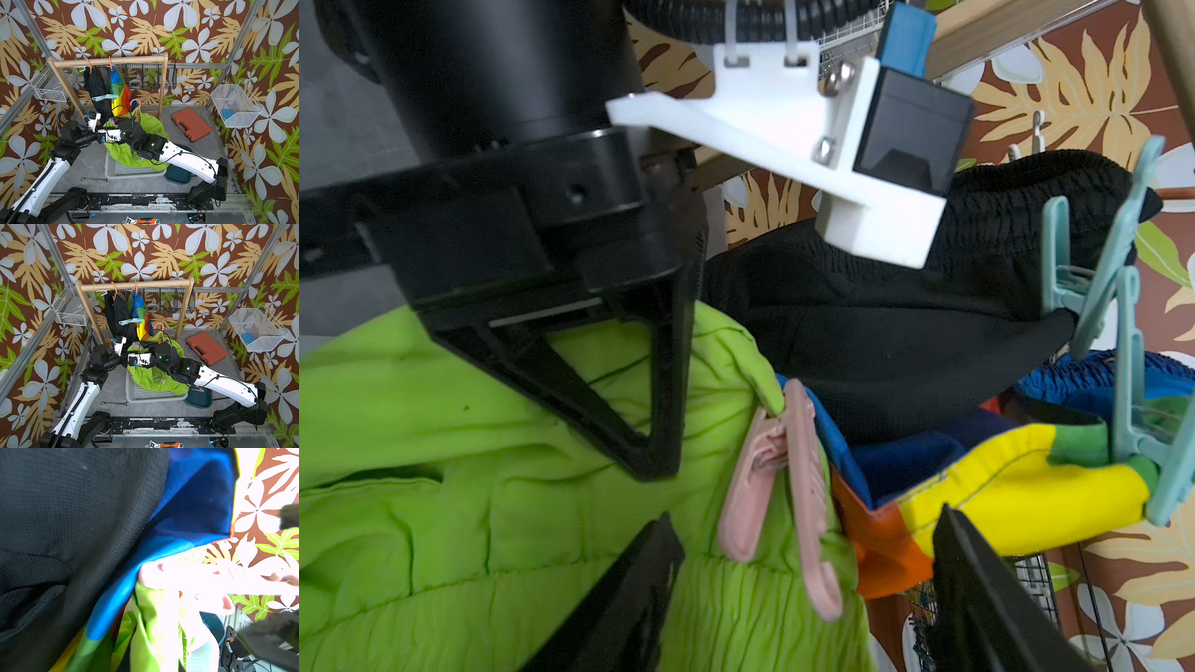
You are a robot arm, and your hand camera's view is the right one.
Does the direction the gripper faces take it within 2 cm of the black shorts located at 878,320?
No
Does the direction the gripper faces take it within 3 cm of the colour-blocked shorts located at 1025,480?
No
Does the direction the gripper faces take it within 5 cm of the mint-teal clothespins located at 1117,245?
No
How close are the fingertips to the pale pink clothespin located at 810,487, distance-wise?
~1.3 cm
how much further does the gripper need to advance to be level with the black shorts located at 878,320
~12.2 cm
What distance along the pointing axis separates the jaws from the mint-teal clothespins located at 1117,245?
~7.6 cm
